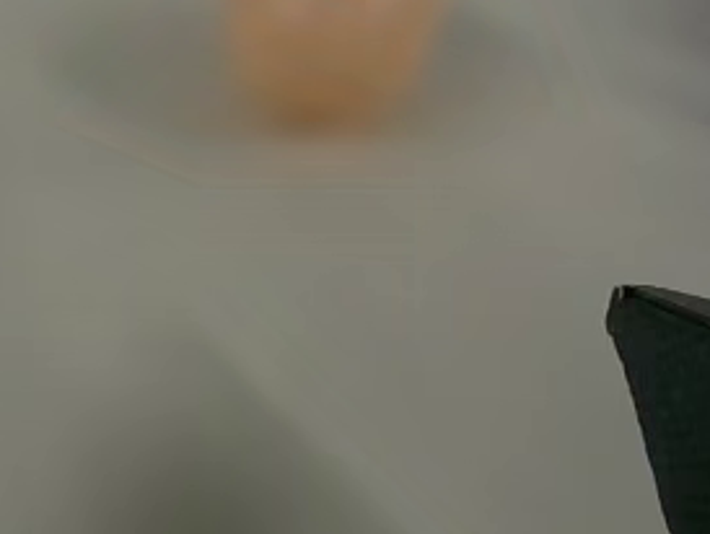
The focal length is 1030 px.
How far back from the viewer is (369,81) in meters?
0.181

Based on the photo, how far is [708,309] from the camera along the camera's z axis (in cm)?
9.7

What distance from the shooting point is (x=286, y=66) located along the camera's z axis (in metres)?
0.173

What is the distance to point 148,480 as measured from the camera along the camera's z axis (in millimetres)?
126

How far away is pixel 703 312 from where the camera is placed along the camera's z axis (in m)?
0.094

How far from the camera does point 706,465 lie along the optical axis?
9.0 centimetres

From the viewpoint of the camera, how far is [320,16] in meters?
0.168

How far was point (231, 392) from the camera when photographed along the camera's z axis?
5.47 inches
